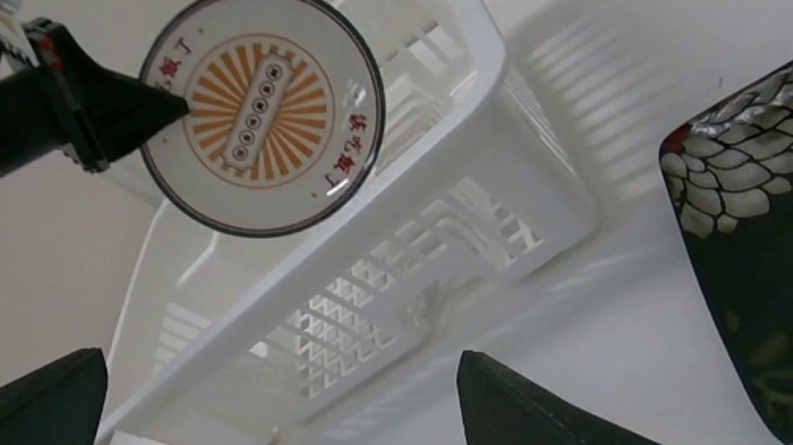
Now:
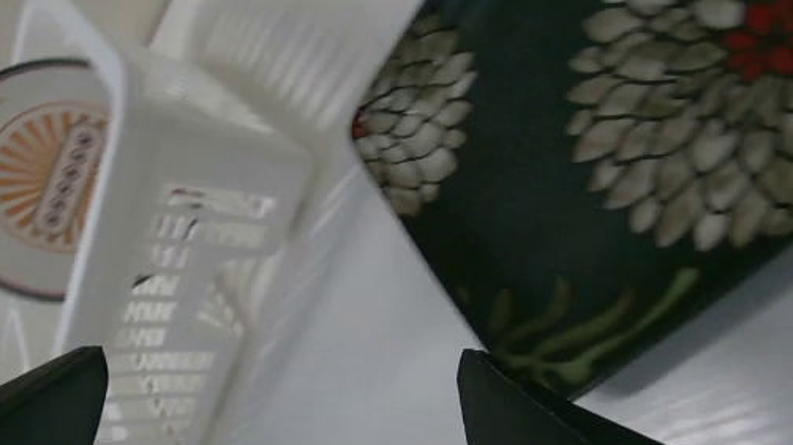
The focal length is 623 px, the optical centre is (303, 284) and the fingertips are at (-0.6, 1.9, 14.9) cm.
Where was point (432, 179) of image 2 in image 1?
[735, 213]
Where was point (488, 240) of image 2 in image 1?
[782, 284]
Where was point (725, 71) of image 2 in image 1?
out of view
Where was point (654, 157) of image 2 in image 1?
out of view
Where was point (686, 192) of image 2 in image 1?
out of view
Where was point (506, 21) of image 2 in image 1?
out of view
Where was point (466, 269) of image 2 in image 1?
[746, 300]
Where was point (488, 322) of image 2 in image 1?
[751, 356]
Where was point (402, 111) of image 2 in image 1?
[730, 144]
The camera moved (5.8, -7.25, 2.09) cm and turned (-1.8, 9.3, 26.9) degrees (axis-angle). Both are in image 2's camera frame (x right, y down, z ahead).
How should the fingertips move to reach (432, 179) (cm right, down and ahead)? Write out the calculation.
Match in image 1: (735, 213)
Lens distortion: small
With the camera's turn undone = (735, 213) rotated by (1.8, -9.3, -26.9) degrees = (531, 49)
Shift in y = 49 - 179 = -130 px
Pixels from centre = 49 - 284 = -235 px
Depth = (focal length * move down - pixels from centre * move ahead) / shift = (623 * (-7.25) - (-235) * 2.09) / (-130) = (-4516.75 - (-491.15)) / (-130) = -4025.6 / (-130) = 31.0 cm
Right of the camera = (x - centre x) * depth / focal length = (432 - 303) * 31.0 / 623 = 6.4 cm
Down from the camera = (y - centre y) * depth / focal length = (179 - 284) * 31.0 / 623 = -5.2 cm
From the fingertips = (right, down, depth) - fingertips = (6.4, -5.2, 31.0) - (-0.6, 1.9, 14.9) = (7.0, -7.1, 16.1) cm
Between the fingers? no
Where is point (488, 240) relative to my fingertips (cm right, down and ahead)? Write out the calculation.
Match in image 1: (782, 284)
Lens distortion: small
With the camera's turn undone = (782, 284) rotated by (1.8, -9.3, -26.9) degrees = (593, 91)
Shift in y = 91 - 240 = -149 px
Pixels from centre = 91 - 284 = -193 px
Depth = (focal length * move down - pixels from centre * move ahead) / shift = (623 * (-7.25) - (-193) * 2.09) / (-149) = (-4516.75 - (-403.37)) / (-149) = -4113.38 / (-149) = 27.6 cm
Right of the camera = (x - centre x) * depth / focal length = (488 - 303) * 27.6 / 623 = 8.2 cm
Down from the camera = (y - centre y) * depth / focal length = (240 - 284) * 27.6 / 623 = -1.9 cm
From the fingertips = (right, down, depth) - fingertips = (8.2, -1.9, 27.6) - (-0.6, 1.9, 14.9) = (8.8, -3.8, 12.7) cm
Between the fingers? no
